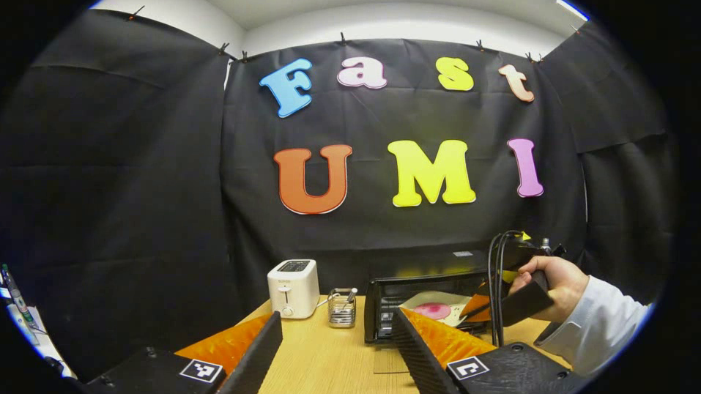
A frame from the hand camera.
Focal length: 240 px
If I drew a straight line from the spot at pixel (395, 212) to the spot at pixel (160, 250), how long would it be?
A. 86.7cm
B. 143.5cm
A. 86.7cm

distance from camera to the spot at pixel (395, 212)?
A. 88.7cm
B. 131.4cm
A. 88.7cm

Which is further off, the spot at pixel (160, 250) or the spot at pixel (352, 261)?
A. the spot at pixel (352, 261)
B. the spot at pixel (160, 250)
A. the spot at pixel (352, 261)

